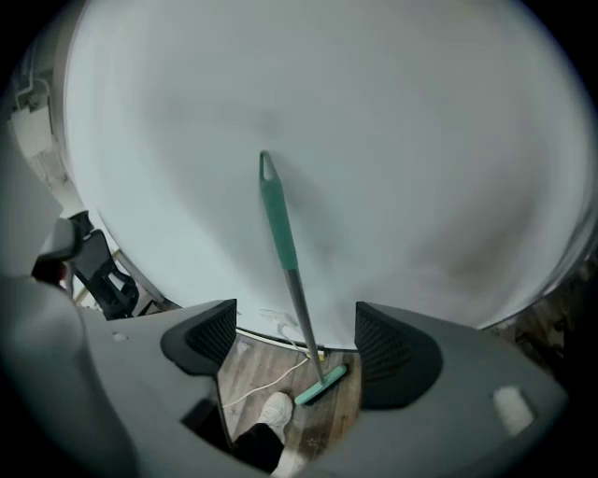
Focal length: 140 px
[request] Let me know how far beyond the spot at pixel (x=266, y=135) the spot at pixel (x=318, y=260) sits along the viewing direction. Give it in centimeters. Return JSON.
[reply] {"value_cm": 7.4}
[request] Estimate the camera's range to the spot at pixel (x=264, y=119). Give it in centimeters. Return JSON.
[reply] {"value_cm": 9.8}
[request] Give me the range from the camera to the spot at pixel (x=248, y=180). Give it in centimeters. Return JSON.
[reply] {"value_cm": 13.8}
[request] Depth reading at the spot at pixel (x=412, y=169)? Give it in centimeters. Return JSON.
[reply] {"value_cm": 9.1}
